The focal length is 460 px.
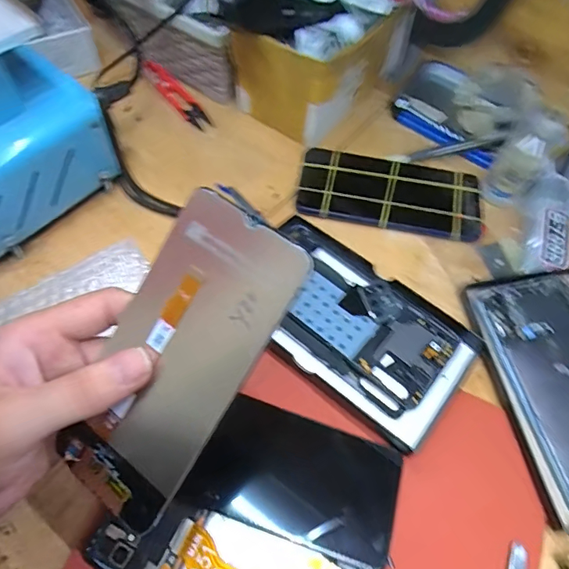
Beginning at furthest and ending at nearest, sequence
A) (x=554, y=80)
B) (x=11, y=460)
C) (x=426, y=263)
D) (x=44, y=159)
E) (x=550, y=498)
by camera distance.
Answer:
1. (x=554, y=80)
2. (x=426, y=263)
3. (x=44, y=159)
4. (x=550, y=498)
5. (x=11, y=460)

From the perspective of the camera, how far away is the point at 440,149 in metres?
0.42

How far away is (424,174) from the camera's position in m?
0.42

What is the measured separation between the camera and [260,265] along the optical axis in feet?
0.69

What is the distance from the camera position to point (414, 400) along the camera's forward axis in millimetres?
314

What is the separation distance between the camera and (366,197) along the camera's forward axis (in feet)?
1.32

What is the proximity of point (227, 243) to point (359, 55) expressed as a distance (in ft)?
0.81

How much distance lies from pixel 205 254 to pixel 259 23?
0.775 feet

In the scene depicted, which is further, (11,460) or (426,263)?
(426,263)

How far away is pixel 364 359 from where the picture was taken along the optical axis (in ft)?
1.07

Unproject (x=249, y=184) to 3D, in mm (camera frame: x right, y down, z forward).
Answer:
(-31, -88, 412)

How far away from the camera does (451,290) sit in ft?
1.20

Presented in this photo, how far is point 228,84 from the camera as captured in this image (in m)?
0.44

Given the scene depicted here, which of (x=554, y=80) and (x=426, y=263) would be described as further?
(x=554, y=80)

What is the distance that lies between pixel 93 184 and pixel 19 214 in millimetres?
65

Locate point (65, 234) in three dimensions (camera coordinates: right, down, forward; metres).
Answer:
(-0.180, -0.041, 0.382)

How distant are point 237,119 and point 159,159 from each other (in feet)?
0.28

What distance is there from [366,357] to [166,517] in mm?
161

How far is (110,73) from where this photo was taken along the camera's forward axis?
1.513 ft

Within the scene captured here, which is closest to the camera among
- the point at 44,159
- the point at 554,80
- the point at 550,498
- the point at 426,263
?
the point at 550,498

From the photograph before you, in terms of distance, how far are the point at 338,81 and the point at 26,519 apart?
386mm

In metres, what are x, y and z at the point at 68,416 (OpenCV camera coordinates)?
(-0.095, 0.058, 0.205)

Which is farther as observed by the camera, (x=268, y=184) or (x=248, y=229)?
(x=268, y=184)
